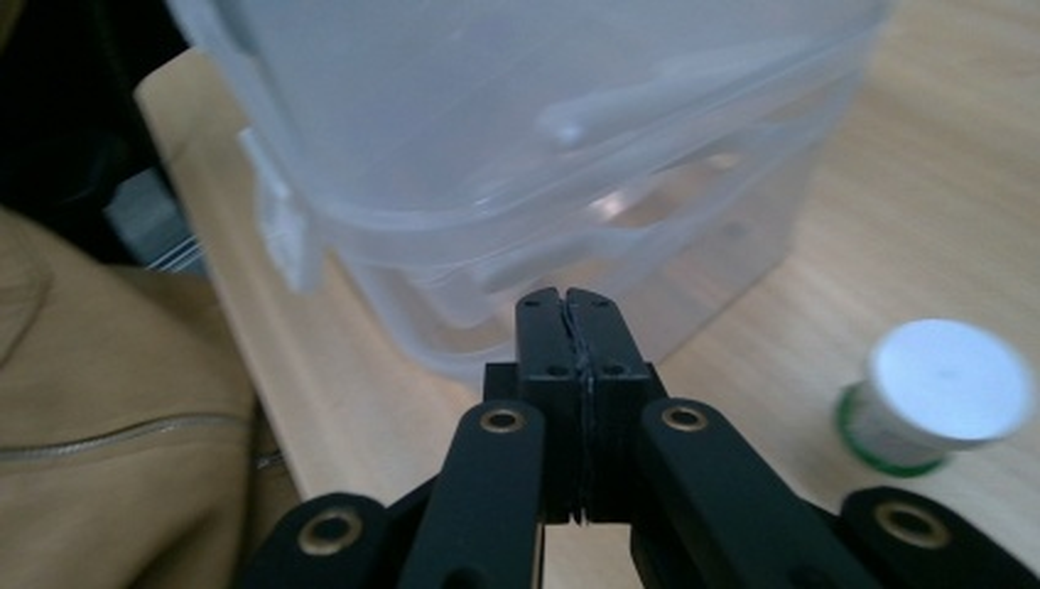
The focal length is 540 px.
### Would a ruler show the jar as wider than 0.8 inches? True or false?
true

